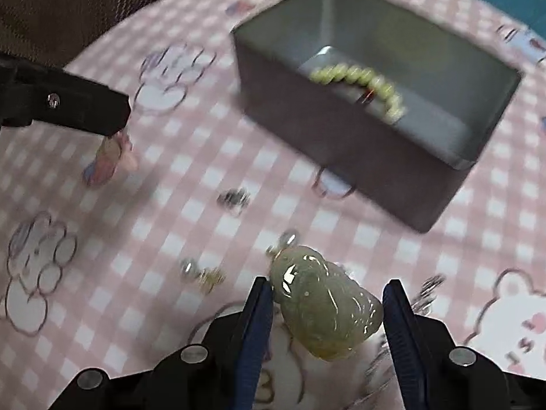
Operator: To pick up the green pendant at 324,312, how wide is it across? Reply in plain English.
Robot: It's about 1.1 in across.
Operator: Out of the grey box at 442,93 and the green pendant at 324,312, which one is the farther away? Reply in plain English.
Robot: The grey box is more distant.
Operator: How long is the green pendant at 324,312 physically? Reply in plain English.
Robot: About 1.6 in.
